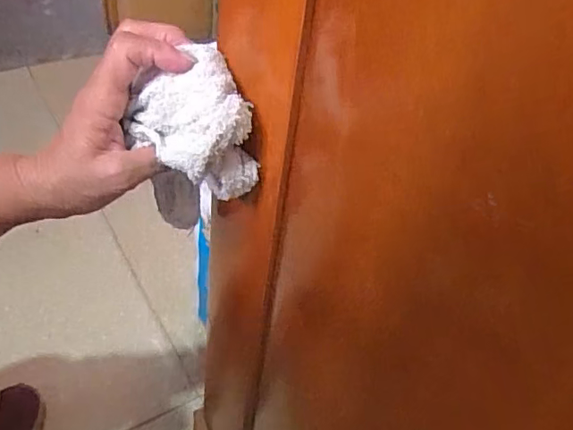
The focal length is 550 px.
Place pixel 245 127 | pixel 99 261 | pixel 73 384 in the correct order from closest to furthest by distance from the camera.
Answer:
pixel 245 127, pixel 73 384, pixel 99 261

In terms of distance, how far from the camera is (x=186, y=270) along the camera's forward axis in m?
0.947

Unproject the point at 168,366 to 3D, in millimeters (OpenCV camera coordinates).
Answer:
(-175, 223, 798)

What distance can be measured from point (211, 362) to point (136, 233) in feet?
0.977

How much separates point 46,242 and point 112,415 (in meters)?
0.373

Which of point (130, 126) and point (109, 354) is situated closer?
point (130, 126)

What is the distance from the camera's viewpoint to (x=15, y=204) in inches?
12.92

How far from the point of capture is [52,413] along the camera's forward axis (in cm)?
72.2

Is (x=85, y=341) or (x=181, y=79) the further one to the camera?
(x=85, y=341)

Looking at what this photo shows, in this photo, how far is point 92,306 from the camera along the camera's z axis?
0.876 meters

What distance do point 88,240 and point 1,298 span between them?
0.177m

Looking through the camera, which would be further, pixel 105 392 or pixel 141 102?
pixel 105 392

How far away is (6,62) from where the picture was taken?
1.363 meters

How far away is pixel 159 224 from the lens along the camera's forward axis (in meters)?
0.980

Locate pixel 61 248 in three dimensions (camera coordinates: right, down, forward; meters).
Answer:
(-0.404, 0.061, 0.960)

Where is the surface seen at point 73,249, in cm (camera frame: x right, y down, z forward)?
(-38.1, 6.2, 95.9)

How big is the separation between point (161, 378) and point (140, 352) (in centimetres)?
5.6

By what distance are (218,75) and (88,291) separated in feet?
2.249

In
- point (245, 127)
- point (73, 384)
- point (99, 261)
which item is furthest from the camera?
point (99, 261)

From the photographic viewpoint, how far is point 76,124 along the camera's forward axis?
0.318 m

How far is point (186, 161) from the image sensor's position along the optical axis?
0.306 m

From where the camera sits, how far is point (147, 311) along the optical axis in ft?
2.874

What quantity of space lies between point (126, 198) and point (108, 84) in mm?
710
